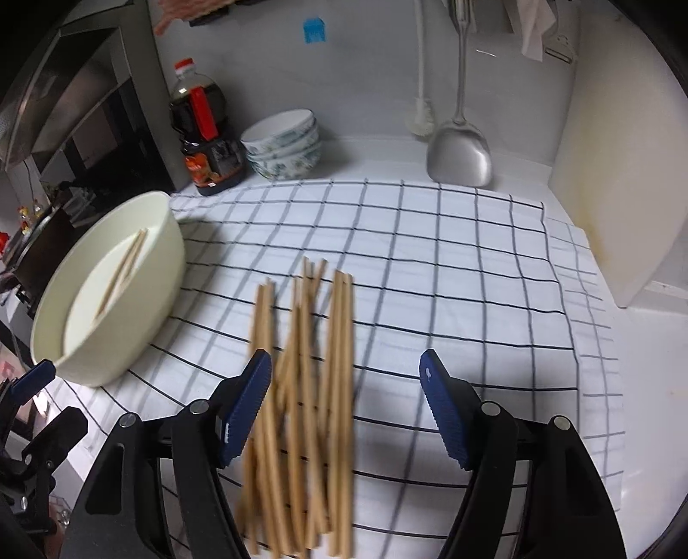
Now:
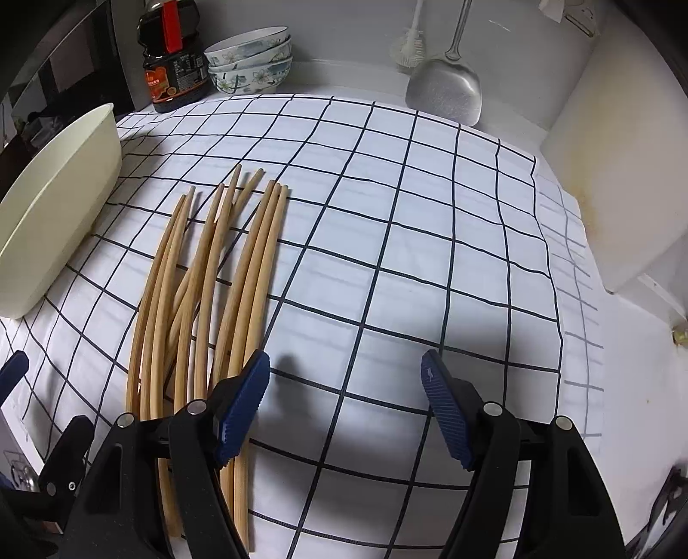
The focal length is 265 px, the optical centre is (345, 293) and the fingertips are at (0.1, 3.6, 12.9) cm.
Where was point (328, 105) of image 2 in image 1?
[365, 189]
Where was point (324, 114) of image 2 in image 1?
[364, 199]
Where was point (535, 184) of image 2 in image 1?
[545, 229]
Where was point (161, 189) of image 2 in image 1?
[235, 278]
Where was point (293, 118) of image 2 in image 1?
[337, 205]
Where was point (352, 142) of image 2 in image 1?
[392, 224]
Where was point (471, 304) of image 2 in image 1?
[502, 350]
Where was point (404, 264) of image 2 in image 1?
[449, 328]
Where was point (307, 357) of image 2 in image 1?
[388, 407]
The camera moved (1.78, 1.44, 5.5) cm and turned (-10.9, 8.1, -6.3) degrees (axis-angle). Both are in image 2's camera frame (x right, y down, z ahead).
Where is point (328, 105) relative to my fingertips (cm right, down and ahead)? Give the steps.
In image 1: (365, 189)
Lens distortion: too large to triangulate
Depth by eye ≈ 23.1 cm
Right of the camera ≈ -1.8 cm
Down from the camera ≈ -20.2 cm
Offset = (right, down, depth) - fingertips = (-1.8, -20.2, 23.1) - (0.1, 3.6, 12.9) = (-1.9, -23.8, 10.2) cm
Between the fingers? no
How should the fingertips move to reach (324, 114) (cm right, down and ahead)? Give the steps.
In image 1: (364, 199)
Lens distortion: too large to triangulate
Depth by eye ≈ 22.8 cm
Right of the camera ≈ -2.1 cm
Down from the camera ≈ -18.5 cm
Offset = (right, down, depth) - fingertips = (-2.1, -18.5, 22.8) - (0.1, 3.6, 12.9) = (-2.2, -22.1, 9.9) cm
Between the fingers? no
